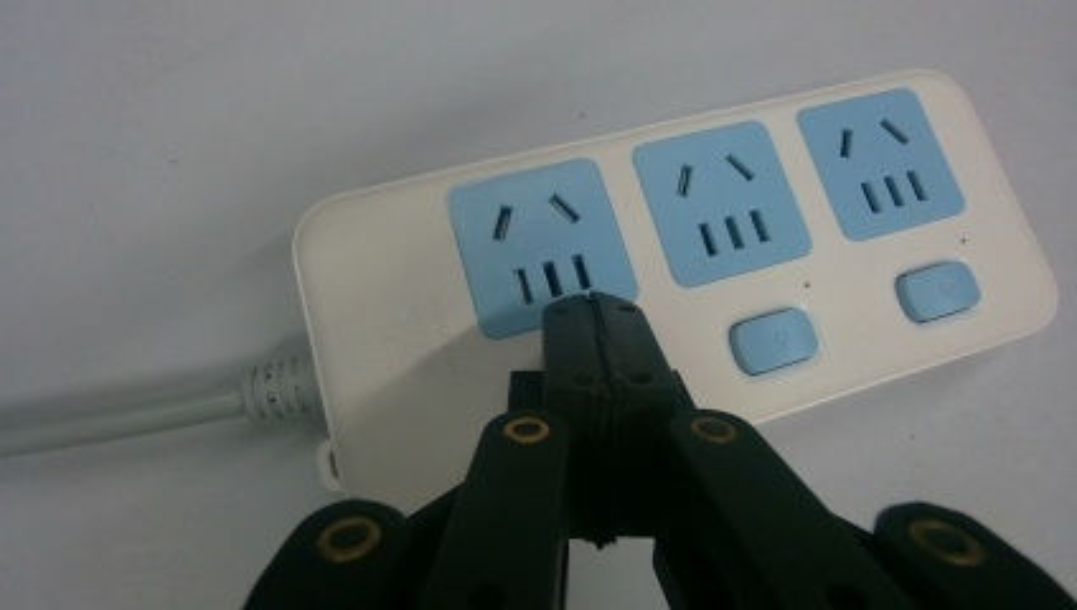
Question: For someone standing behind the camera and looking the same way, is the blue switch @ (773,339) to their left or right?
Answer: right

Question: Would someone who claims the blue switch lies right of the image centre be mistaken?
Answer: no

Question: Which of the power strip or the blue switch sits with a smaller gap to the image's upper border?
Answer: the power strip

